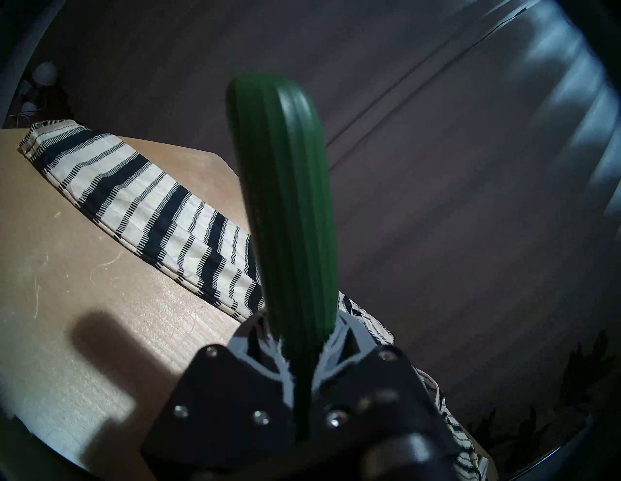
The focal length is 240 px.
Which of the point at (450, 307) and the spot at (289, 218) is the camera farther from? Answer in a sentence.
Of the two, the point at (450, 307) and the spot at (289, 218), the farther is the point at (450, 307).
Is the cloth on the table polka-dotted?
No, the cloth on the table is striped.
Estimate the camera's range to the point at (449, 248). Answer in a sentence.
The point at (449, 248) appears at a camera distance of 38.6 inches.
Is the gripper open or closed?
The gripper is closed around an object.
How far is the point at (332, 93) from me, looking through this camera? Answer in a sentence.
The point at (332, 93) has a depth from the camera of 35.7 inches.
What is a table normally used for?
A table is normally used for putting things on, such as for eating or working.
